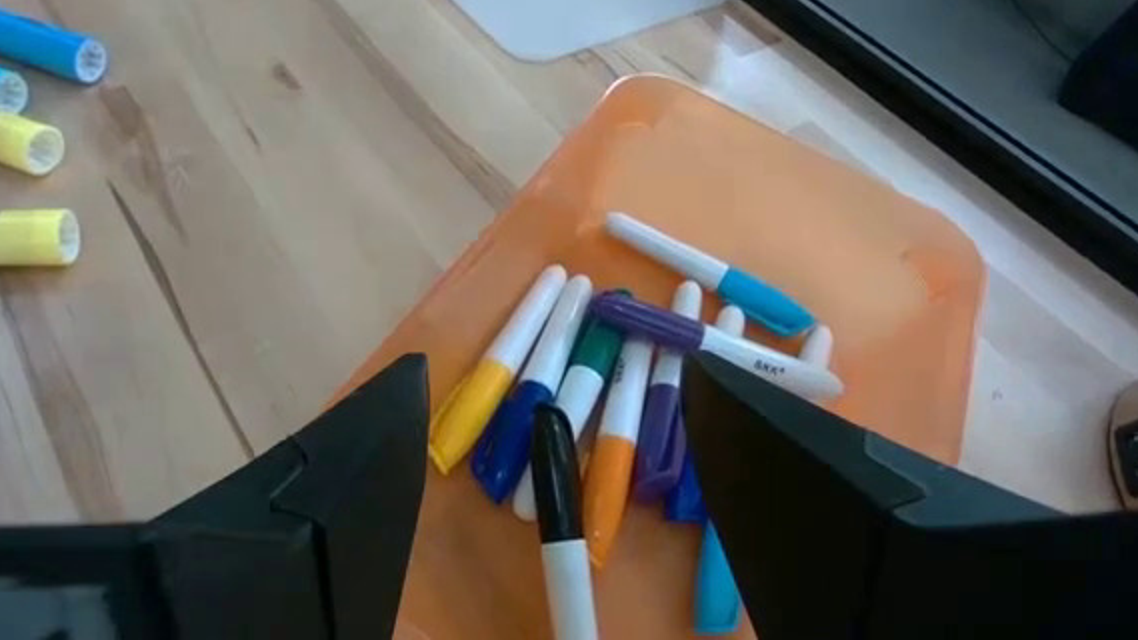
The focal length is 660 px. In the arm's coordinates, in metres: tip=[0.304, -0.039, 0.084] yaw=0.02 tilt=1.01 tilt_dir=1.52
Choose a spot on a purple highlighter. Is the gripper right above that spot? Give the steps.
Purple highlighter: pixel (663, 439)
Going straight down, the gripper lands at: (506, 554)
Offset right in the picture ≈ 0.048 m
Offset up in the picture ≈ 0.033 m
Picture right, in the arm's axes = (cos(yaw), sin(yaw)) = (cos(0.02), sin(0.02)) = (1.000, 0.020)
Picture up, in the arm's axes = (-sin(yaw), cos(yaw)) = (-0.020, 1.000)
Move = offset right × picture right + offset up × picture up = 0.048 × (1.000, 0.020) + 0.033 × (-0.020, 1.000) = (0.047, 0.034) m
Goal = tip + move = (0.304, -0.039) + (0.047, 0.034) = (0.351, -0.005) m
Distance to move = √(0.047² + 0.034²) = 0.058 m
Lined up (within 0.02 m)? 0.058 ≥ 0.02, so no
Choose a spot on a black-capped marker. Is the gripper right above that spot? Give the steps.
Black-capped marker: pixel (557, 469)
Going straight down, the gripper lands at: (506, 554)
Offset right in the picture ≈ 0.011 m
Offset up in the picture ≈ 0.018 m
Picture right, in the arm's axes = (cos(yaw), sin(yaw)) = (cos(0.02), sin(0.02)) = (1.000, 0.020)
Picture up, in the arm's axes = (-sin(yaw), cos(yaw)) = (-0.020, 1.000)
Move = offset right × picture right + offset up × picture up = 0.011 × (1.000, 0.020) + 0.018 × (-0.020, 1.000) = (0.011, 0.018) m
Goal = tip + move = (0.304, -0.039) + (0.011, 0.018) = (0.315, -0.021) m
Distance to move = √(0.011² + 0.018²) = 0.021 m
Lined up (within 0.02 m)? 0.021 ≥ 0.02, so no
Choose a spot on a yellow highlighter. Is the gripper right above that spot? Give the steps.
Yellow highlighter: pixel (463, 417)
Going straight down, the gripper lands at: (506, 554)
Offset right in the picture ≈ -0.015 m
Offset up in the picture ≈ 0.036 m
Picture right, in the arm's axes = (cos(yaw), sin(yaw)) = (cos(0.02), sin(0.02)) = (1.000, 0.020)
Picture up, in the arm's axes = (-sin(yaw), cos(yaw)) = (-0.020, 1.000)
Move = offset right × picture right + offset up × picture up = -0.015 × (1.000, 0.020) + 0.036 × (-0.020, 1.000) = (-0.016, 0.036) m
Goal = tip + move = (0.304, -0.039) + (-0.016, 0.036) = (0.288, -0.003) m
Distance to move = √((-0.016)² + 0.036²) = 0.039 m
Lined up (within 0.02 m)? 0.039 ≥ 0.02, so no
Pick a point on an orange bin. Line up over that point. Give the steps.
Orange bin: pixel (673, 161)
Going straight down, the gripper lands at: (506, 554)
Offset right in the picture ≈ 0.057 m
Offset up in the picture ≈ 0.131 m
Picture right, in the arm's axes = (cos(yaw), sin(yaw)) = (cos(0.02), sin(0.02)) = (1.000, 0.020)
Picture up, in the arm's axes = (-sin(yaw), cos(yaw)) = (-0.020, 1.000)
Move = offset right × picture right + offset up × picture up = 0.057 × (1.000, 0.020) + 0.131 × (-0.020, 1.000) = (0.054, 0.132) m
Goal = tip + move = (0.304, -0.039) + (0.054, 0.132) = (0.358, 0.093) m
Distance to move = √(0.054² + 0.132²) = 0.143 m
Lined up already (within 0.02 m)? 0.143 ≥ 0.02, so no
